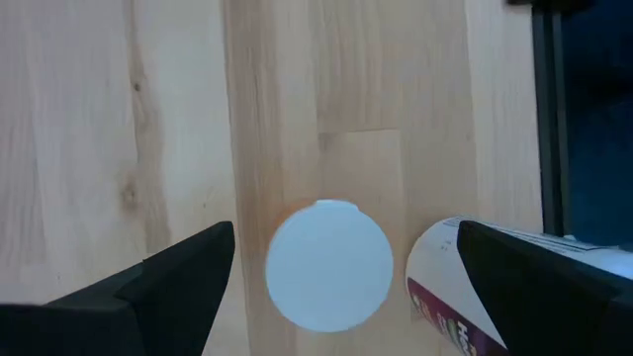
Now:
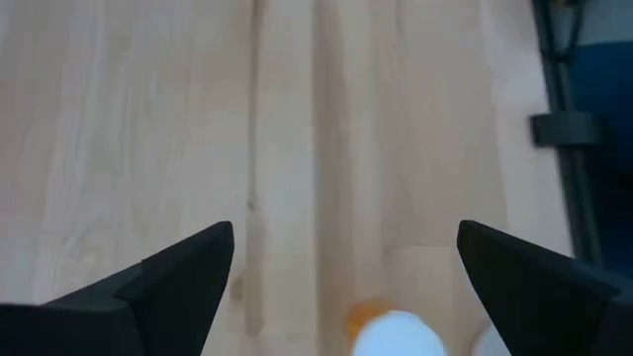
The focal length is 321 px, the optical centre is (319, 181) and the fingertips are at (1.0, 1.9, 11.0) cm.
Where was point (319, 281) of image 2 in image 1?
[239, 179]
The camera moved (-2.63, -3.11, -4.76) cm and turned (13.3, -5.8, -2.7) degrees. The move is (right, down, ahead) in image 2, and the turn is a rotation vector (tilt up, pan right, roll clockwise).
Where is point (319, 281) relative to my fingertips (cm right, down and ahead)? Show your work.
Same point in image 1: (239, 179)
Lens distortion: small
With the camera's turn undone = (239, 179) rotated by (-13.3, 5.8, 2.7) degrees = (270, 251)
Disparity in x = 270 - 319 = -49 px
Pixels from centre = 270 - 319 = -49 px
Depth = (focal length * move right - pixels from centre * move ahead) / disparity = (321 * (-2.63) - (-49) * (-4.76)) / (-49) = (-844.23 - 233.24) / (-49) = -1077.47 / (-49) = 22.0 cm
Right of the camera = (x - centre x) * depth / focal length = (319 - 319) * 22.0 / 321 = 0.0 cm
Down from the camera = (y - centre y) * depth / focal length = (281 - 181) * 22.0 / 321 = 6.9 cm
Offset = (right, down, depth) - fingertips = (0.0, 6.9, 22.0) - (1.0, 1.9, 11.0) = (-1.0, 5.0, 11.0) cm
Between the fingers? no
